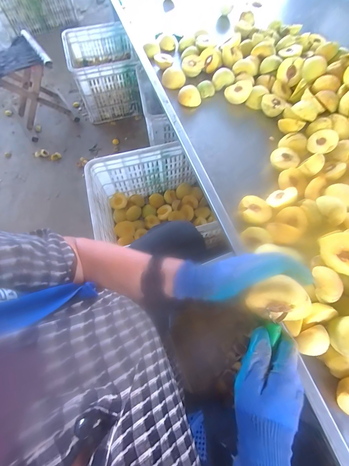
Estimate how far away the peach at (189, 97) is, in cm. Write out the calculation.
Endpoints: (177, 97), (200, 97)
Actual size: about 7.2 cm
Size in the image = 200 - 177 = 23 px
Focal length: about 230 px
Depth = focal length * actual size / size in the image = 230 * 7.2 / 23 = 72.0 cm
